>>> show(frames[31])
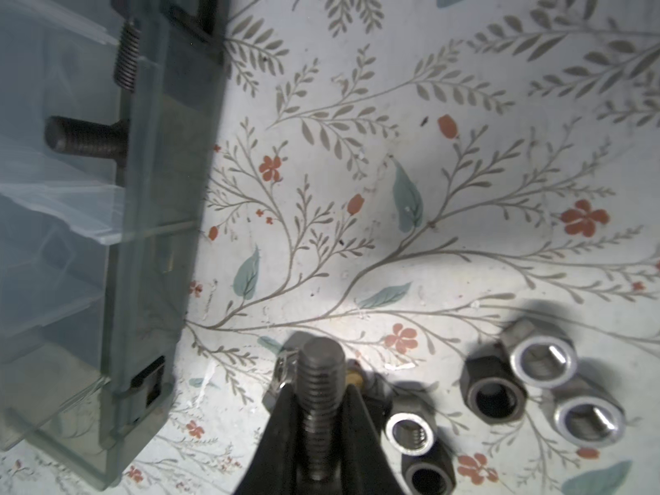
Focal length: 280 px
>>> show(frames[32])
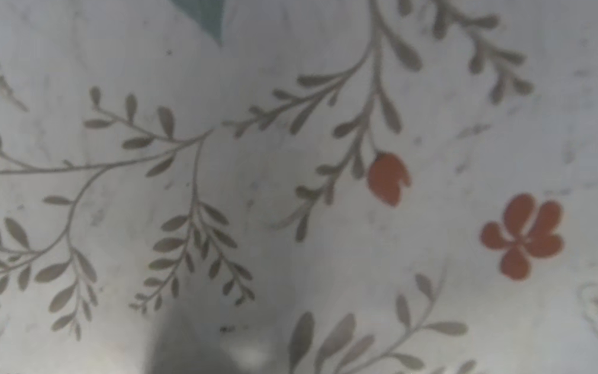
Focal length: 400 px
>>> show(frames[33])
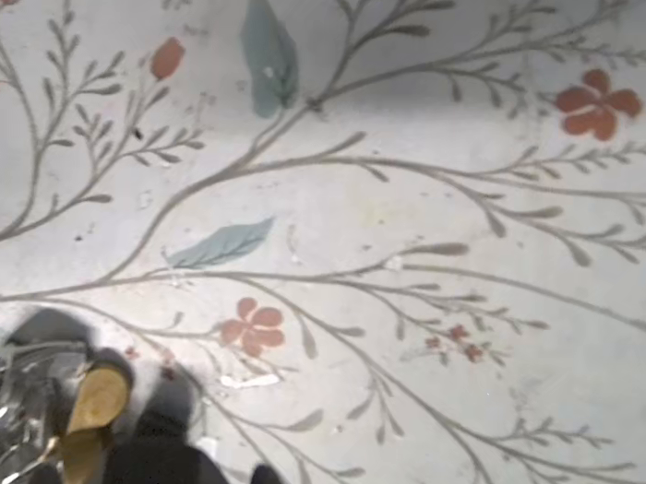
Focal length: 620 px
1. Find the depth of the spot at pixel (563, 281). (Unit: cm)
~16.2 cm
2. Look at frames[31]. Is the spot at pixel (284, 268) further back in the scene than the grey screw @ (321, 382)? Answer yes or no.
yes
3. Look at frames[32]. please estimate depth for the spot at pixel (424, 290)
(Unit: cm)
~9.6 cm
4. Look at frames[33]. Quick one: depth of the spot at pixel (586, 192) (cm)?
~15.4 cm
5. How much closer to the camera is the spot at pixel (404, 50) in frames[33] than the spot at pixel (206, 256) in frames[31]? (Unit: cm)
2.3 cm
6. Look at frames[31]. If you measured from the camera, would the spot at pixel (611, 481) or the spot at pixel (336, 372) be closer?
the spot at pixel (336, 372)
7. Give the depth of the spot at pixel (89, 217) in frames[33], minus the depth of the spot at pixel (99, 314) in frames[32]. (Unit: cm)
7.0 cm
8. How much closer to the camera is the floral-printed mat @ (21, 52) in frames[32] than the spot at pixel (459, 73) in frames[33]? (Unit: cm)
7.4 cm
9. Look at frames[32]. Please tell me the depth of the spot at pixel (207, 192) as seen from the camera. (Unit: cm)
~8.3 cm
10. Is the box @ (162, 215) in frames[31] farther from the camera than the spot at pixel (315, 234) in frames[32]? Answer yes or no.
yes
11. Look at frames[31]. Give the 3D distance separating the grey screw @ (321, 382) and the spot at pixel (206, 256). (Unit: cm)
~11.4 cm
